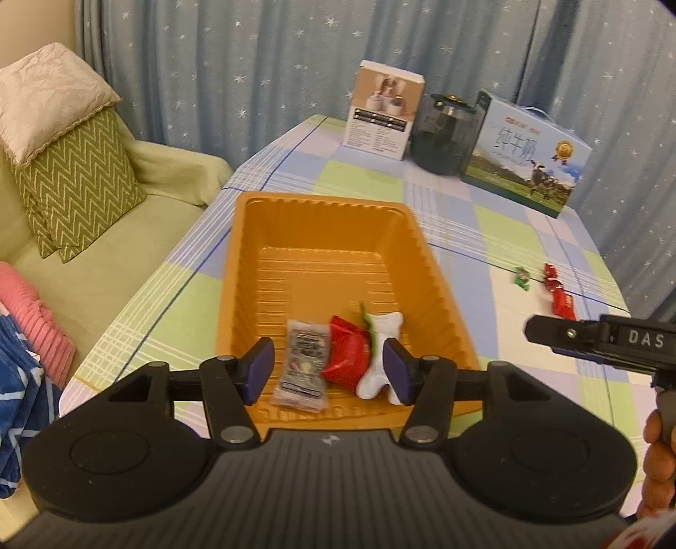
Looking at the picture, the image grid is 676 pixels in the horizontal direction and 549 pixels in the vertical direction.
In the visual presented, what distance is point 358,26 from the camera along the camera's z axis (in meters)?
0.633

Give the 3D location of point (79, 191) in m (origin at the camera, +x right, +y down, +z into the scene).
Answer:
(-0.731, -0.221, 0.685)

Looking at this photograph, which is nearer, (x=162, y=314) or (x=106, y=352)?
(x=106, y=352)

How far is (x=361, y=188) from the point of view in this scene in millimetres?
528

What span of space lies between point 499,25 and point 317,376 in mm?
806

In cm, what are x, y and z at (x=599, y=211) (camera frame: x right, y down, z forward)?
(87.4, -18.1, 73.3)

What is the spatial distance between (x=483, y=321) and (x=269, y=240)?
289 mm

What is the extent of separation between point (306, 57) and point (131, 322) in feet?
2.594

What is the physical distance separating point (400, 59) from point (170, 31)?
0.737 m

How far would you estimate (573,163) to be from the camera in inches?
20.58

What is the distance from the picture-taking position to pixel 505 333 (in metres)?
0.354

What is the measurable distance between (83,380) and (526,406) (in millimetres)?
338

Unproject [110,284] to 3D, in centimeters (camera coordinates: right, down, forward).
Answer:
(-57.5, 4.6, 68.2)

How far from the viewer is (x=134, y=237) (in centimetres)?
80.7

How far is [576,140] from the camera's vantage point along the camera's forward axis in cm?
49.0

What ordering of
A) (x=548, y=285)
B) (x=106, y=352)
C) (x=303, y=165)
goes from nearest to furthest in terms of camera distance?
(x=106, y=352) → (x=548, y=285) → (x=303, y=165)

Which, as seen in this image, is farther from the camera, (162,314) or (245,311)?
(162,314)

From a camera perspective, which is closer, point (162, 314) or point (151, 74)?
point (162, 314)

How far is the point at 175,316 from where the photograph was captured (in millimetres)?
298

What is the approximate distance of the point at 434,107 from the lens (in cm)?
55.1

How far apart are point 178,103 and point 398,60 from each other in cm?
74.0

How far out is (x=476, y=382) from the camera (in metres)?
0.088

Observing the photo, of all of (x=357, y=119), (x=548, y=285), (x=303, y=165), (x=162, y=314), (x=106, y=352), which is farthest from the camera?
(x=357, y=119)
